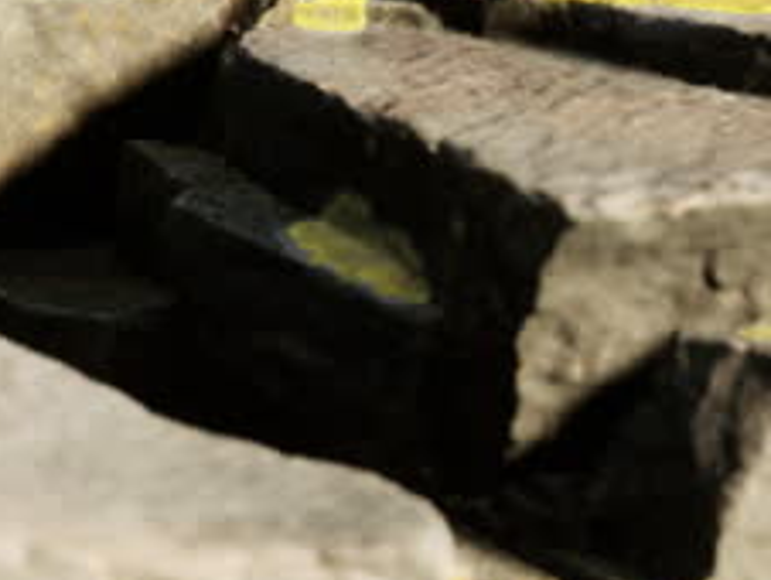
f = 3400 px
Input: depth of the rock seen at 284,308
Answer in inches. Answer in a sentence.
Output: The z-distance from the camera to the rock seen at 284,308 is 44.6 inches.
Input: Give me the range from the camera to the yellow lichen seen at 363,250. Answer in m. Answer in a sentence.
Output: The yellow lichen seen at 363,250 appears at a camera distance of 1.129 metres.
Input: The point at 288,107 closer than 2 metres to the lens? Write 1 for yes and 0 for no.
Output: 1
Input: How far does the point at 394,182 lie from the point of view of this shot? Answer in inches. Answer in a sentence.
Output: From where the picture was taken, the point at 394,182 is about 44.1 inches away.
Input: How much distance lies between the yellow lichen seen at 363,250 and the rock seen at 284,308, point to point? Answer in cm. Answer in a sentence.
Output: The 3D distance between the yellow lichen seen at 363,250 and the rock seen at 284,308 comes to 3.3 centimetres.
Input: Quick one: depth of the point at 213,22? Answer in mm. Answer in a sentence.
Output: From the viewpoint of this photo, the point at 213,22 is 1222 millimetres away.
